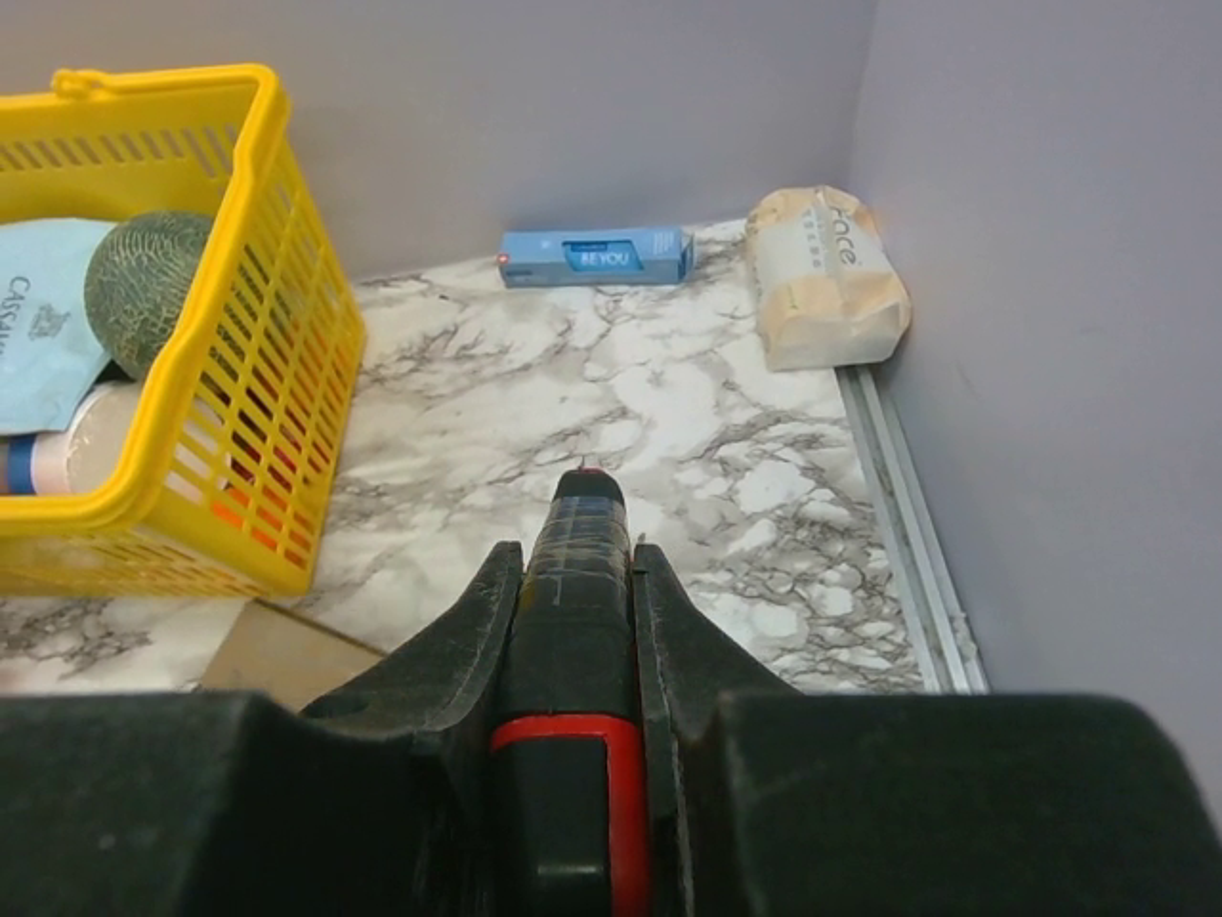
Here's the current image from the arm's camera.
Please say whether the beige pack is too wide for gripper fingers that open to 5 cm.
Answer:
Yep.
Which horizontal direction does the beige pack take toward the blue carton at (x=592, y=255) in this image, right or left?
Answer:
Left.
